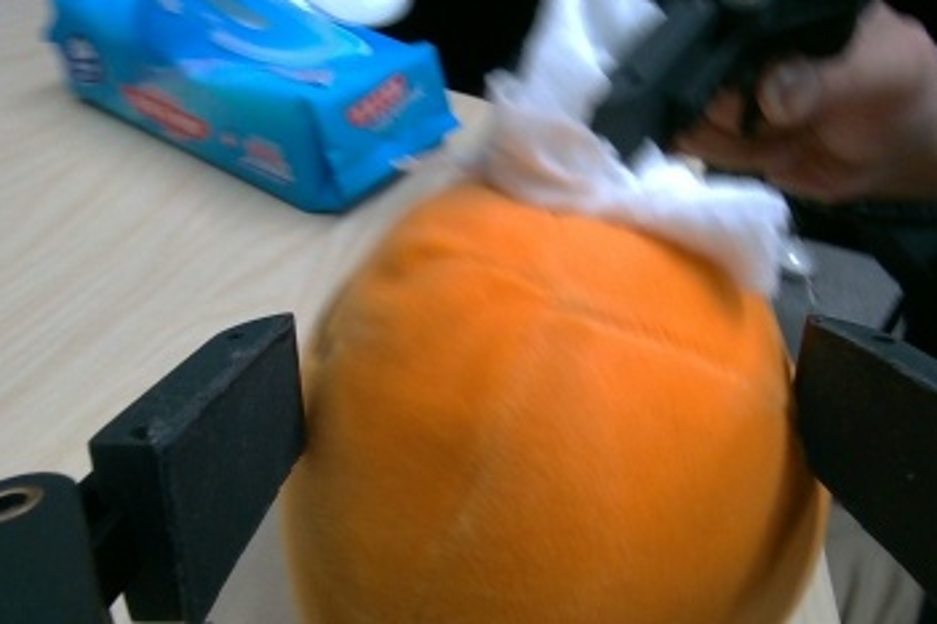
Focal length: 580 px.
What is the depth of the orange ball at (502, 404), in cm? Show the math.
Actual span ≈ 7.5 cm
Edge pixels: (308, 404), (788, 404)
Apparent span = 788 - 308 = 480 px
Distance from the camera = focal length · actual span / apparent span = 580 · 7.5 / 480 = 9.1 cm
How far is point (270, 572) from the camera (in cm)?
17.0
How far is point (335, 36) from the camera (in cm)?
33.6
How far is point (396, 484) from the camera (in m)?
0.082
